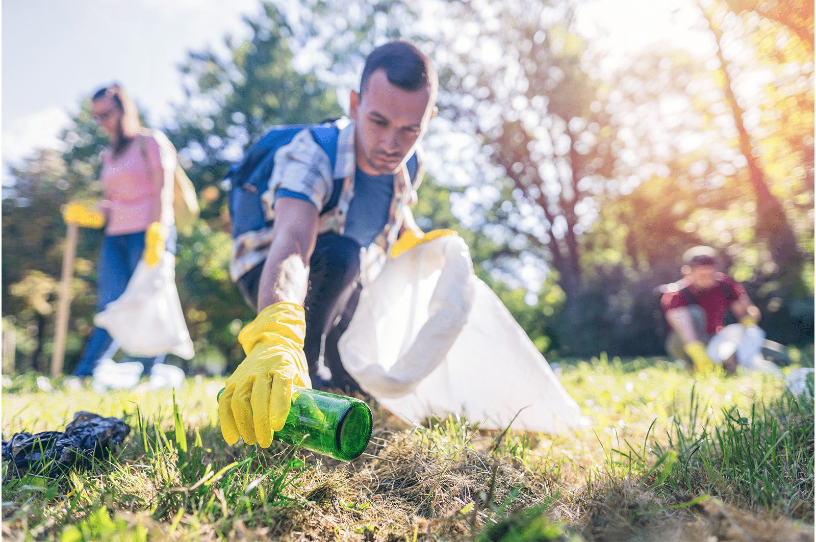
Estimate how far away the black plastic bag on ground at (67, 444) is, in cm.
122.7
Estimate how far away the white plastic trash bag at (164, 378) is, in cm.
376.0
